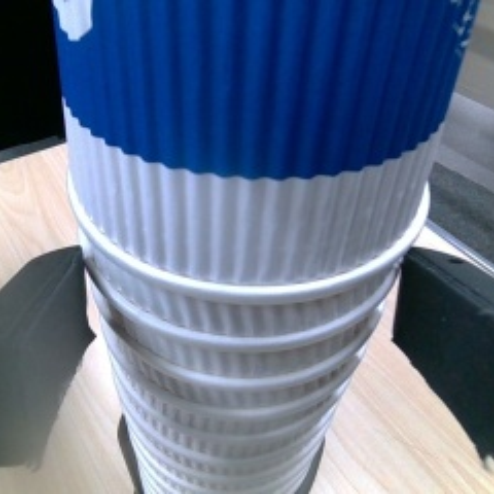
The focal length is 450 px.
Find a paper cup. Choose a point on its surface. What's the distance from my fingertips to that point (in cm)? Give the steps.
Where the fingertips would meet: at (236, 272), depth ≈ 11.2 cm
Paper cup: at (254, 108), depth ≈ 5.1 cm
Forward = object depth - fingertip depth = 5.1 - 11.2 = -6.1 cm
Right of the fingertips ≈ -0.3 cm
Down from the fingertips ≈ -2.2 cm
Straight-line distance = sqrt(forward^2 + right^2 + down^2) = sqrt((-6.1)^2 + (-0.3)^2 + (-2.2)^2) = 6.5 cm
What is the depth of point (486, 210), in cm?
145.6
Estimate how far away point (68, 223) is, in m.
0.472
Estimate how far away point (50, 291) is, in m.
0.077
